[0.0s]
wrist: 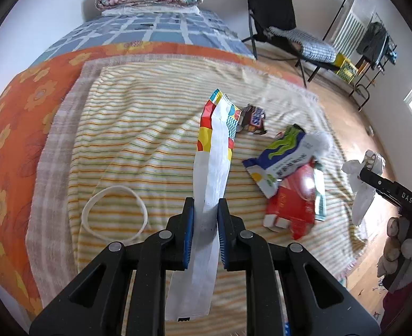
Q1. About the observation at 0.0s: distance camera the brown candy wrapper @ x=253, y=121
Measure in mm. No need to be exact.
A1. That's 231mm.

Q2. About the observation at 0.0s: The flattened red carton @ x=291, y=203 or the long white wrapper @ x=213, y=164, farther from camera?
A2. Looks like the flattened red carton.

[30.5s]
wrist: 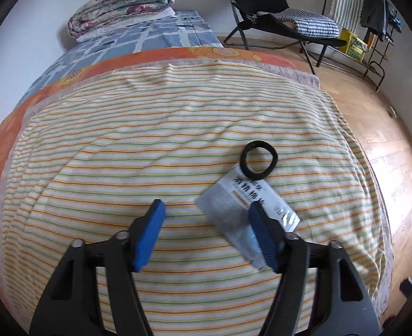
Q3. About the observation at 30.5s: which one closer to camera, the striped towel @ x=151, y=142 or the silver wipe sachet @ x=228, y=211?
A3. I'd say the silver wipe sachet.

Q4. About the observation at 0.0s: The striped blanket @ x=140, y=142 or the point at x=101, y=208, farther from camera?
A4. The striped blanket @ x=140, y=142, I'd say.

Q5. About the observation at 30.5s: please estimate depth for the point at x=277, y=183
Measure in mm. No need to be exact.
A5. I'd say 137mm.

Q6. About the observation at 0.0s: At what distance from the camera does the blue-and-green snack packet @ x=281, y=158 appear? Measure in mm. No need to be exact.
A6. About 188mm from the camera.

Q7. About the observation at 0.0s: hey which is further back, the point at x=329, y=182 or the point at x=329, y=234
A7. The point at x=329, y=182 is further.

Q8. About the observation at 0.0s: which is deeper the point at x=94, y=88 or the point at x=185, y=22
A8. That's the point at x=185, y=22.

